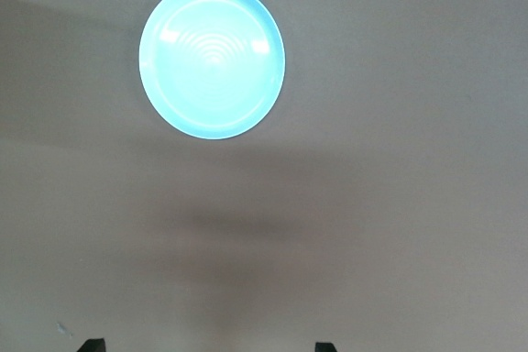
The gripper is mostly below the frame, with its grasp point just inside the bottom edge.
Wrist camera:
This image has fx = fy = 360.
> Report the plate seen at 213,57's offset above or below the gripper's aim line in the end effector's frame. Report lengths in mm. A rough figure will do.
Up: 237 mm.
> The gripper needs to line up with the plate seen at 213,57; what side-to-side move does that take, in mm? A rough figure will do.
Left: 17 mm.
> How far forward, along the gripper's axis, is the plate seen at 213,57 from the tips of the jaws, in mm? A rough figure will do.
324 mm.
